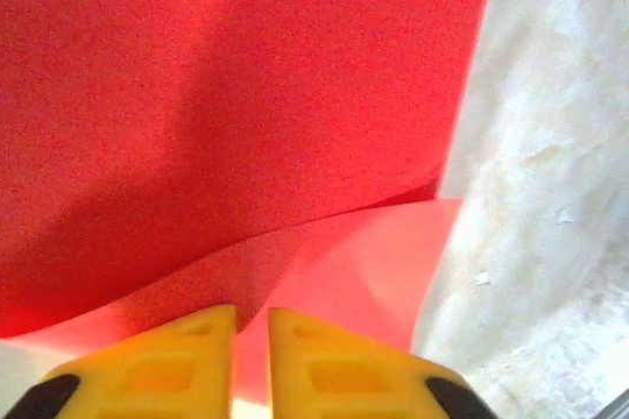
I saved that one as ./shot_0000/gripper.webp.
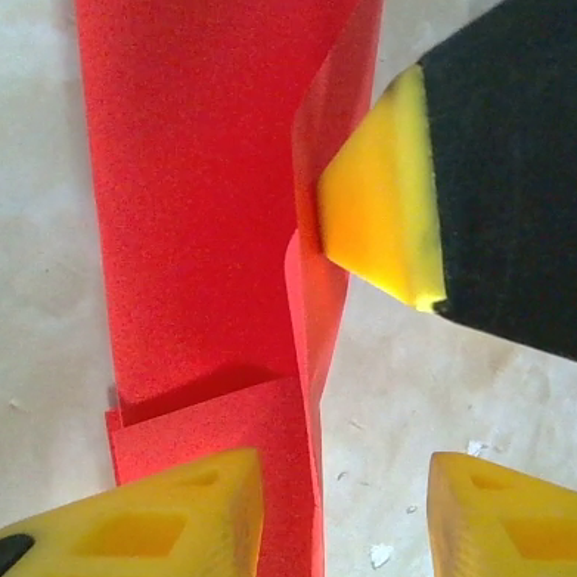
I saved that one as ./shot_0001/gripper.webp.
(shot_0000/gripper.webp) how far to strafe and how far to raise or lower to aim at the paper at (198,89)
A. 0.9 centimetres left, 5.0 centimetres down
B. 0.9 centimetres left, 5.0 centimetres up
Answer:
B
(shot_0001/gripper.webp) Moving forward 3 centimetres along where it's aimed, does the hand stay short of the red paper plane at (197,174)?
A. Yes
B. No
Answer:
A
